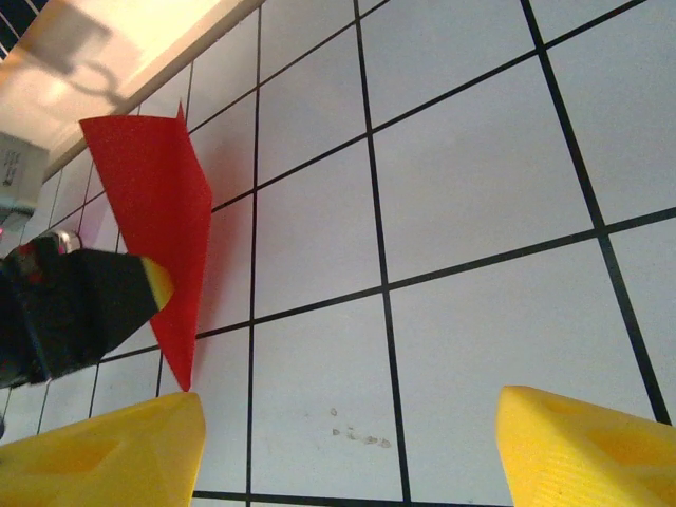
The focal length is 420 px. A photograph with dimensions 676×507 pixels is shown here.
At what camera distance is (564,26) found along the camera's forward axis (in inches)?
7.88

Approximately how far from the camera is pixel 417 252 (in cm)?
21.3

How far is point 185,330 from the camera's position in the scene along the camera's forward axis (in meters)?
0.284

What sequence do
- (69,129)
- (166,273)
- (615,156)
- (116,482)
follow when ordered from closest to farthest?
(116,482) < (615,156) < (166,273) < (69,129)

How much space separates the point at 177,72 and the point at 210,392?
1.171ft

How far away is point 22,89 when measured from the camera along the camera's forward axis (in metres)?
0.515

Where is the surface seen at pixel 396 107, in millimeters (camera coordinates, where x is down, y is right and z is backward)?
(-90, 35, -250)

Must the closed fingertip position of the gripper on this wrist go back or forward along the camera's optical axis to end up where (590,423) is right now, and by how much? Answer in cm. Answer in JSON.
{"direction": "back", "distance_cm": 2.2}

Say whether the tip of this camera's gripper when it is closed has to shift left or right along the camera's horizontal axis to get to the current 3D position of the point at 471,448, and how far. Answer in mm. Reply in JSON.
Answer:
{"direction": "right", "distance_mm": 53}

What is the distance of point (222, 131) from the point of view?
359 mm

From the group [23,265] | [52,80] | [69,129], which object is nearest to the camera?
[23,265]

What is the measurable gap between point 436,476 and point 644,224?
13.1cm

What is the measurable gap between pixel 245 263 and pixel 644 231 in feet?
0.741

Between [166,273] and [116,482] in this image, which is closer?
[116,482]

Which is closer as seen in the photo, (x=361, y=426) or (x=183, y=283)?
(x=361, y=426)

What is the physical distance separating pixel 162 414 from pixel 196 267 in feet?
0.741

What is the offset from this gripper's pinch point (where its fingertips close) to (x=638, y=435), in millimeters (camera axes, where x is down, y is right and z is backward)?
(-5, 48, 25)

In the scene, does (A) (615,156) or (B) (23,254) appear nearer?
(A) (615,156)

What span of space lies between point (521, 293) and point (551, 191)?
0.154 feet

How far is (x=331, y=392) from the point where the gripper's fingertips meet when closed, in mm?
132

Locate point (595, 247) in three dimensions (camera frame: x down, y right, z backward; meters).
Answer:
(-0.004, 0.103, -0.166)

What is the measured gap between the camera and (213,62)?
407 mm

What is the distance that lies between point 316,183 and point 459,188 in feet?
0.325

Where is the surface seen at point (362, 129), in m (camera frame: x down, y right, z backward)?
(-0.080, 0.016, -0.261)

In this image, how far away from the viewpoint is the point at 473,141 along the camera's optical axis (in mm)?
212

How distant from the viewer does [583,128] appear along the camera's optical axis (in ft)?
0.596

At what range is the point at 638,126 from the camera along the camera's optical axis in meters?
0.169
